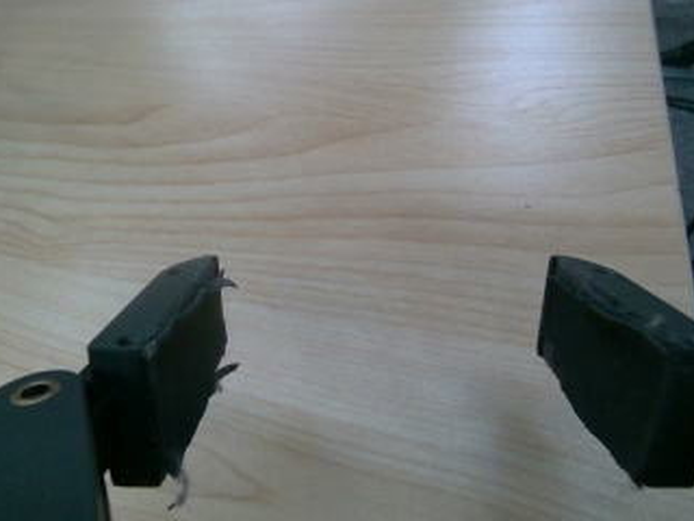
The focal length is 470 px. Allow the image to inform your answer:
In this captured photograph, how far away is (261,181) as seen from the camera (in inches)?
6.77

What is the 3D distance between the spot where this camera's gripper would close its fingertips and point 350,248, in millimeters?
41

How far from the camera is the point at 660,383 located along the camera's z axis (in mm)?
66

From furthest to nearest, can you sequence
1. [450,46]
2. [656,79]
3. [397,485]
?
[450,46]
[656,79]
[397,485]

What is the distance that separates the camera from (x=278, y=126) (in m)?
0.188

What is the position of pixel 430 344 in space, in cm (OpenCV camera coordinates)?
(2.3, 2.3, 13.0)

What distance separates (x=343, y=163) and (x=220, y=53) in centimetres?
9.9

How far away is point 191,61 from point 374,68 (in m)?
0.087

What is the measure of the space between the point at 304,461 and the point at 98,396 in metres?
0.063

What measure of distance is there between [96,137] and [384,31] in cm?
13.6

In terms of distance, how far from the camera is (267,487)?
11.4 centimetres

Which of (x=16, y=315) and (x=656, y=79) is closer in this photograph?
(x=16, y=315)

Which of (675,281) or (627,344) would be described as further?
(675,281)

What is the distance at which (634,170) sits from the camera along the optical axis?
0.514 ft

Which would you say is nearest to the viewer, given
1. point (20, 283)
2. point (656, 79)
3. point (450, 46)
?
point (20, 283)

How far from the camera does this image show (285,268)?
150mm

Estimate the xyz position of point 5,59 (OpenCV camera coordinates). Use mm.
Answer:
(-176, -104, 240)

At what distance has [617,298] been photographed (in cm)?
7.7

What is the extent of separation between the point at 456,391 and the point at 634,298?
0.056 m

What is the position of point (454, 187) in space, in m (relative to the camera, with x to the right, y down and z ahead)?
(0.036, -0.025, 0.161)

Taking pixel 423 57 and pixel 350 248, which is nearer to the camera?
pixel 350 248

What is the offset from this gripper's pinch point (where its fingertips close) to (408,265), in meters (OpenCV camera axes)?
(0.011, -0.005, 0.033)

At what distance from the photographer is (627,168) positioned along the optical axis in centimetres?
15.7

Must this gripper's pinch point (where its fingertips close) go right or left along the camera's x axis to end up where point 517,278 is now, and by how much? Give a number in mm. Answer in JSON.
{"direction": "right", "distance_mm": 42}

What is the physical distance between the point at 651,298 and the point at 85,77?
0.807 feet

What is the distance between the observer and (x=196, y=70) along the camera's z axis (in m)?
0.216

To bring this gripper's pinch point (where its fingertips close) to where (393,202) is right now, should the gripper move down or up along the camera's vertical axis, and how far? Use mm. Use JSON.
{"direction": "up", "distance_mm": 26}
